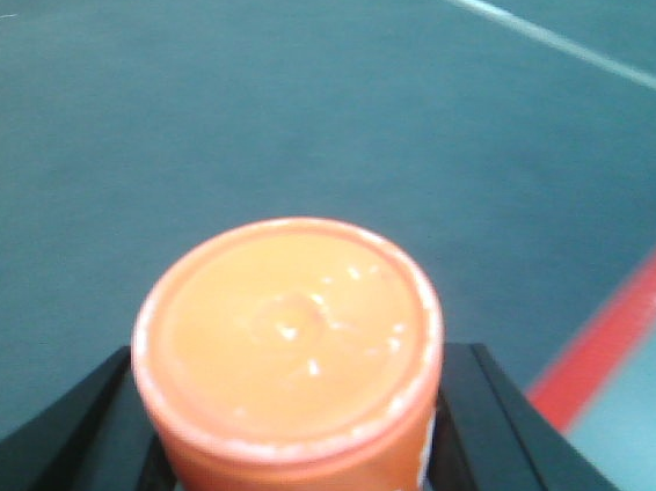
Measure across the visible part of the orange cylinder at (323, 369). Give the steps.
True span ≈ 4.7 cm
Edge pixels: (132, 369), (441, 369)
Span in the image = 441 − 132 = 309 px
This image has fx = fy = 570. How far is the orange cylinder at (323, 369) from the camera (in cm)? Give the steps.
Depth = focal length × true span ÷ span in the image = 570 × 4.7 ÷ 309 = 8.7 cm
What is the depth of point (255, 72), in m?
0.723
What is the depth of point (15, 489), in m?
0.072
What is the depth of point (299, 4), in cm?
85.4
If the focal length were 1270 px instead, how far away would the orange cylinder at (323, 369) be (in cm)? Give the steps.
Depth = focal length × true span ÷ span in the image = 1270 × 4.7 ÷ 309 = 19.3 cm
